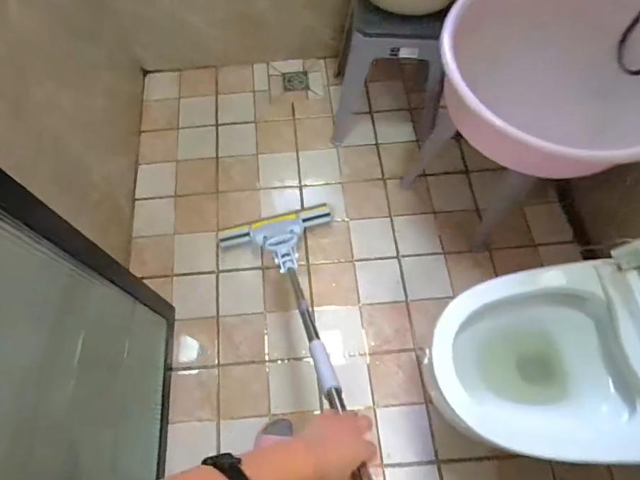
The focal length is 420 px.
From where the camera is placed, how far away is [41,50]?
919 millimetres

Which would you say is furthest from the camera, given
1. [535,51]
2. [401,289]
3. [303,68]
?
[303,68]

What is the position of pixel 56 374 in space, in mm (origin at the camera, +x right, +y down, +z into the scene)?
(-689, 351, 1040)

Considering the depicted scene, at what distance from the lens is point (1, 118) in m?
0.816

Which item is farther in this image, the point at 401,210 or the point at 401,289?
the point at 401,210

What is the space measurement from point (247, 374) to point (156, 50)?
1.114 m

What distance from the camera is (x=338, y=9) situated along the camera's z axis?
1.585m

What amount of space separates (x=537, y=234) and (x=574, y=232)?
100 mm

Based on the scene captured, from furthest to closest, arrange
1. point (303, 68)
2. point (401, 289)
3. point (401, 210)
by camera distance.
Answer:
point (303, 68)
point (401, 210)
point (401, 289)

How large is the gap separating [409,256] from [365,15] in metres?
0.770

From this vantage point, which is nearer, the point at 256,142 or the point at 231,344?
the point at 231,344

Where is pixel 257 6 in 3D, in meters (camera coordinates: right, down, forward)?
(-0.228, -0.845, 1.495)

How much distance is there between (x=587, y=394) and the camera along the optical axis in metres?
0.982

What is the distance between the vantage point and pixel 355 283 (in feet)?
4.383

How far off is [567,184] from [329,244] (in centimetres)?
73.8

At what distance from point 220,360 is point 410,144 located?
3.114 ft

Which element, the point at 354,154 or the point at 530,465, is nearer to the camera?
the point at 530,465

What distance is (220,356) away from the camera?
48.88 inches

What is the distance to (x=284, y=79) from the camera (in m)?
1.646

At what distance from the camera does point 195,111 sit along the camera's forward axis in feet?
5.185

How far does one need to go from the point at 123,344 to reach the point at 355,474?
0.858 meters

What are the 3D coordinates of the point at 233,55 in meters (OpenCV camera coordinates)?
(-0.338, -0.719, 1.601)

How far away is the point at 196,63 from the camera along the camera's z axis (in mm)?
1543
